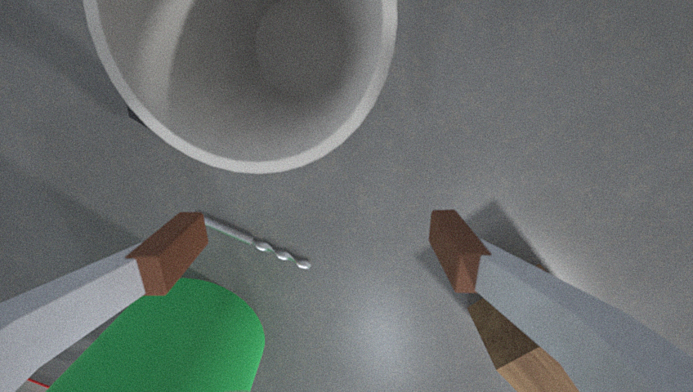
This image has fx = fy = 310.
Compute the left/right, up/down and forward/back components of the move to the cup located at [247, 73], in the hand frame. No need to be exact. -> Your fingertips get to the cup located at [247, 73] if you move the hand 3 centimeters to the left, 6 centimeters up and 2 centimeters forward.
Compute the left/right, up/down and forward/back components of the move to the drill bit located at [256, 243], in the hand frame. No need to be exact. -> Your fingertips get to the drill bit located at [256, 243] if you move the hand 4 centimeters to the left, 3 centimeters down and 4 centimeters forward.
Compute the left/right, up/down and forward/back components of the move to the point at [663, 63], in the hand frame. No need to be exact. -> Your fingertips get to the point at [663, 63] if you move the hand 16 centimeters to the right, 6 centimeters up and 4 centimeters forward.
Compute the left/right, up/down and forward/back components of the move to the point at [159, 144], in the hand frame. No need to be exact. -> Your fingertips get to the point at [159, 144] if you move the hand 9 centimeters to the left, 3 centimeters up and 5 centimeters forward.
